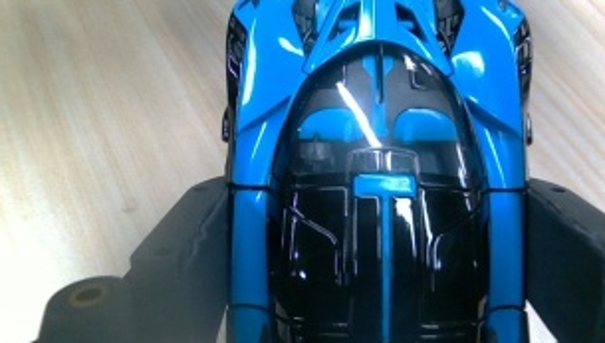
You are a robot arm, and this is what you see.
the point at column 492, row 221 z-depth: 8 cm
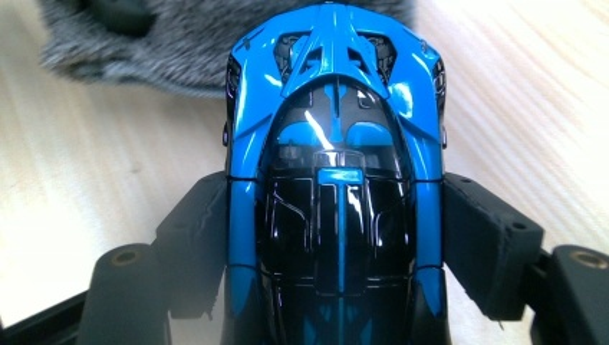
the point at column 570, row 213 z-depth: 14 cm
